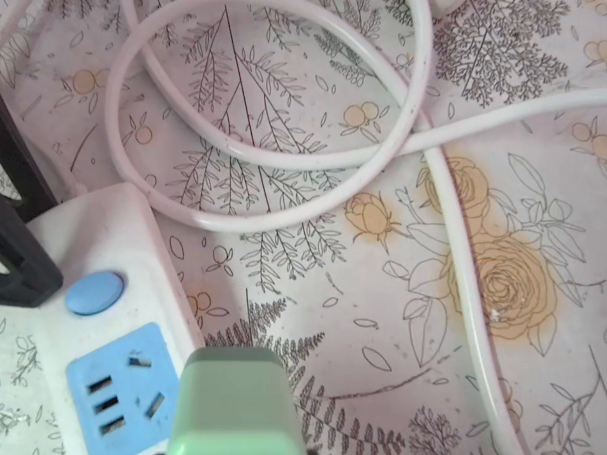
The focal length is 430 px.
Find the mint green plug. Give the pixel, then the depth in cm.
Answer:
(229, 427), 7.4 cm

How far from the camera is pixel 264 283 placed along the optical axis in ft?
0.579

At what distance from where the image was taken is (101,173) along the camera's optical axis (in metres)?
0.183

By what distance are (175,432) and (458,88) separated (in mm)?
192

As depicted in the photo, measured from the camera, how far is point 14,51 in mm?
198

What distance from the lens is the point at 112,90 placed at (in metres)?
0.186

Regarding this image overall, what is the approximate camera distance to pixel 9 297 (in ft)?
0.405

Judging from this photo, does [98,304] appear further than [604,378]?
No

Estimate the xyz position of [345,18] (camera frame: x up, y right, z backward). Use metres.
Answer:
(0.096, 0.019, -0.220)

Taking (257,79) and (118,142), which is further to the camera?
(257,79)

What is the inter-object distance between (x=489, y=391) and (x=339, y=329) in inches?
2.22

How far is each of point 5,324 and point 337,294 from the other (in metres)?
0.138

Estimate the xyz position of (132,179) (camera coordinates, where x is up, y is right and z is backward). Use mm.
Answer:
(20, -75, -178)

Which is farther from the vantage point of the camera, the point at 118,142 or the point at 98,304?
the point at 118,142

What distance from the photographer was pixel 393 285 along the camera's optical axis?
0.182 m

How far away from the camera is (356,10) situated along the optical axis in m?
0.222

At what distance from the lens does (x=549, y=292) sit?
188 mm

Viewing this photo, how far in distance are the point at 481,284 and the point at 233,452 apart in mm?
141
